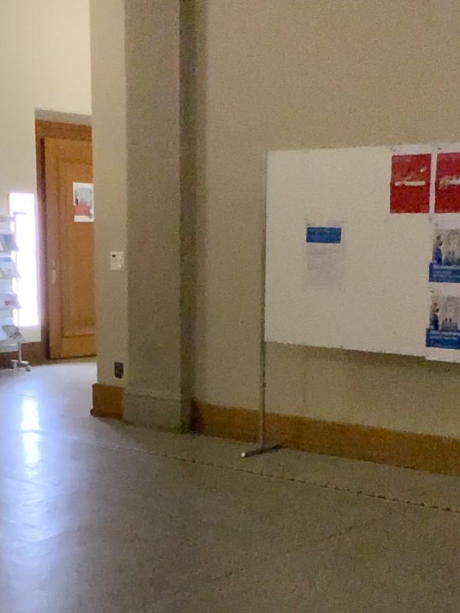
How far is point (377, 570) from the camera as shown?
463 cm

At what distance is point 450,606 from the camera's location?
13.7 feet

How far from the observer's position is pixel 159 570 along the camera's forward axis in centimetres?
459

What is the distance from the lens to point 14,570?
180 inches
